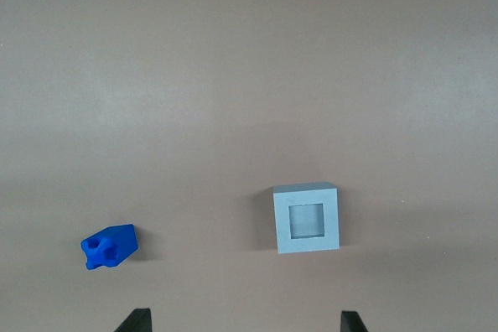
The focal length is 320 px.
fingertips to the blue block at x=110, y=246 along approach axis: 31 cm
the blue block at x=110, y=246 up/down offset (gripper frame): down 6 cm
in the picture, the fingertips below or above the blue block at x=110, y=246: below
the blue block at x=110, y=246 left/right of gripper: left
